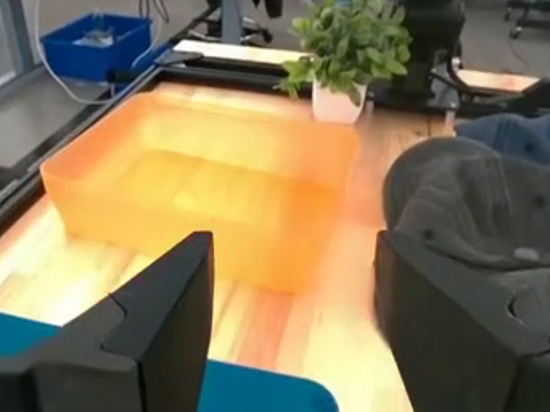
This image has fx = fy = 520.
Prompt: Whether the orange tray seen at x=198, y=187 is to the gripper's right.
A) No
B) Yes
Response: A) No

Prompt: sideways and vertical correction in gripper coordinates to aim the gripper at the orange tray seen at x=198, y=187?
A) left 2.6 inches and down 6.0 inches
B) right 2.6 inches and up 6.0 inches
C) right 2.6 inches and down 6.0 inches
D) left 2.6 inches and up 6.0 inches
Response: A) left 2.6 inches and down 6.0 inches

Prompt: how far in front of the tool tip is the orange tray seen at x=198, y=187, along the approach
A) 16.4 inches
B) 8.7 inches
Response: A) 16.4 inches

